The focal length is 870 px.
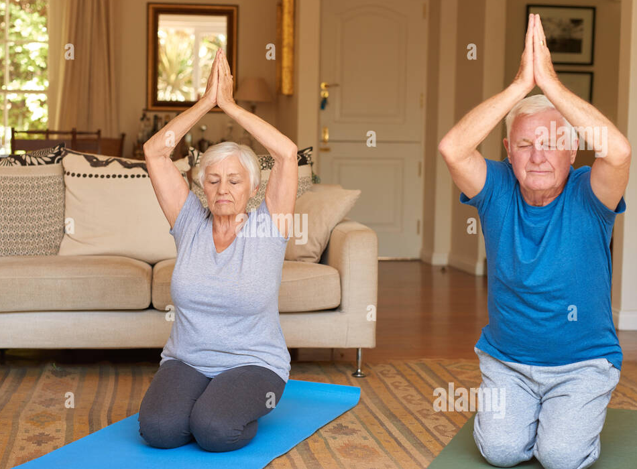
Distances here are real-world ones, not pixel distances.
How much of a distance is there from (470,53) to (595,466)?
16.3 ft

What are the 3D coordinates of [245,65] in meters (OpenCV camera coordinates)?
(-0.64, -1.49, 7.71)

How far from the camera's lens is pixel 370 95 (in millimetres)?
7503

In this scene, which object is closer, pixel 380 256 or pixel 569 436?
pixel 569 436

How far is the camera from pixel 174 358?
2.68 m

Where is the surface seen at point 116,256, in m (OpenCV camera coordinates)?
(-0.88, 0.10, 3.74)

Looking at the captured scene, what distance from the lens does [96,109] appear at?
7307 mm

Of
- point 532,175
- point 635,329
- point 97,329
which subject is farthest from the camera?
point 635,329

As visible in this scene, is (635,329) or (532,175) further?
(635,329)

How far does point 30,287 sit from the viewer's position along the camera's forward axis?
131 inches

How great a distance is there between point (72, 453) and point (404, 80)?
5.69 meters

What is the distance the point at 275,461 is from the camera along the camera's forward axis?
8.07 ft

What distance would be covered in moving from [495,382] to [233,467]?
2.52 ft

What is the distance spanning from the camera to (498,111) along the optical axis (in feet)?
7.17

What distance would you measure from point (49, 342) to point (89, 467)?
1.15m

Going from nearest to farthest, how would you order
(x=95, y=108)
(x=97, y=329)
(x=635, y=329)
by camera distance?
(x=97, y=329), (x=635, y=329), (x=95, y=108)

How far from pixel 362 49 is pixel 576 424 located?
218 inches

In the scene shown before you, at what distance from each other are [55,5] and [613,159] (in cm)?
635

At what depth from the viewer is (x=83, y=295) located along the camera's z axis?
11.0 ft

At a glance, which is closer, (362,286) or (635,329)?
(362,286)

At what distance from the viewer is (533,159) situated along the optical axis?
2.28 m

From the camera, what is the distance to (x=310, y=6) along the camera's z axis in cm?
661

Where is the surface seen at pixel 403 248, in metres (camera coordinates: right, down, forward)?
(0.75, 0.12, 7.70)
